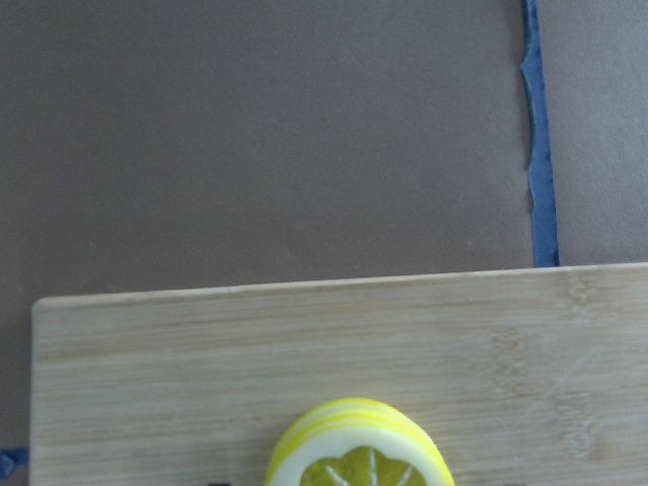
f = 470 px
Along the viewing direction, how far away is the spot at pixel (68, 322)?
about 153 millimeters
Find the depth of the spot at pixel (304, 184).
about 179 millimeters
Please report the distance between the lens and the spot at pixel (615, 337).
about 160 millimeters
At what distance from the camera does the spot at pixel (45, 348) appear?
about 151 millimeters
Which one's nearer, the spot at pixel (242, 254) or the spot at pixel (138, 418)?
the spot at pixel (138, 418)
